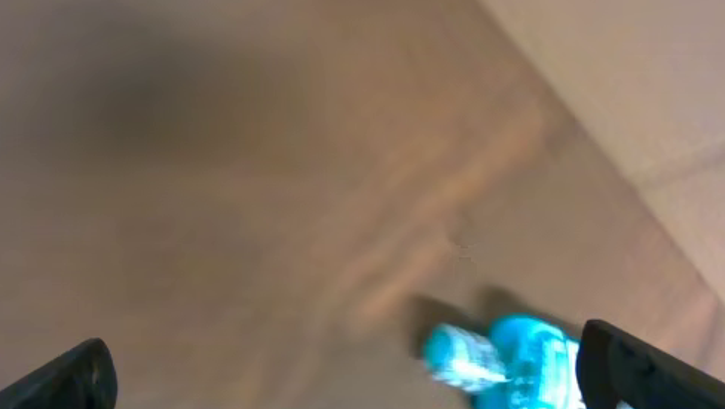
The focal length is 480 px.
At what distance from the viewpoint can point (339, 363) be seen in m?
0.290

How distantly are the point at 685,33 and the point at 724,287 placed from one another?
0.216 m

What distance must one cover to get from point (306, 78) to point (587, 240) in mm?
257

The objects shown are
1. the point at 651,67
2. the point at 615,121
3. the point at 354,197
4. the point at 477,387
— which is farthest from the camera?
the point at 615,121

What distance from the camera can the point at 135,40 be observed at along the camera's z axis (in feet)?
1.009

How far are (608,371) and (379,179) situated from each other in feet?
0.874

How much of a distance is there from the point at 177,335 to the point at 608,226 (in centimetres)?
34.5

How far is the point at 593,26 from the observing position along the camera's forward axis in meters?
0.378

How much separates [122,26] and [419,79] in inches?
8.71

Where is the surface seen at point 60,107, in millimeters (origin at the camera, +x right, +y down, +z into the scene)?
(-181, -58, 275)

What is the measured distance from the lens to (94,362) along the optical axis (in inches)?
3.18

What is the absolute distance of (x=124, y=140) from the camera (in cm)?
28.4

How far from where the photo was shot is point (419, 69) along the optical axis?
15.47 inches

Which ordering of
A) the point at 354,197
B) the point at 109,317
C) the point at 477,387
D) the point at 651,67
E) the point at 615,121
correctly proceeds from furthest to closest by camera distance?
the point at 615,121
the point at 651,67
the point at 354,197
the point at 477,387
the point at 109,317

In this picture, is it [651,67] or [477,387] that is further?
[651,67]

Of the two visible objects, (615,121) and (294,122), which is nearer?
(294,122)

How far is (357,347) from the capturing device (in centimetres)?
29.8

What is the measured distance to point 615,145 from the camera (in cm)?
41.6

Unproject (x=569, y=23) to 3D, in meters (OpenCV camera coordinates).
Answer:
(0.164, -0.144, 0.389)

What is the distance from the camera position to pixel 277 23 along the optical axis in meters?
0.355

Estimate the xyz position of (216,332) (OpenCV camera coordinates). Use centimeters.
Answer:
(-8.3, 7.2, 26.9)

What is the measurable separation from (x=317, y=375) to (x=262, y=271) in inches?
2.73

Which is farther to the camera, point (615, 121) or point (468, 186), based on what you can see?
point (615, 121)
